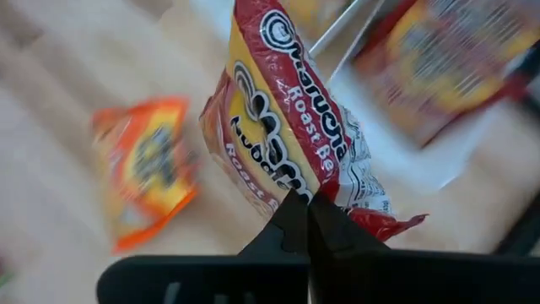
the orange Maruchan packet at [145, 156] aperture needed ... 9.0 cm.
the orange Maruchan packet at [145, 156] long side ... 13.0 cm.
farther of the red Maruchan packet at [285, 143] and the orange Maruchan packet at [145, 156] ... The orange Maruchan packet.
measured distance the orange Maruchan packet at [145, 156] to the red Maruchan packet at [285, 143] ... 21.2 cm.
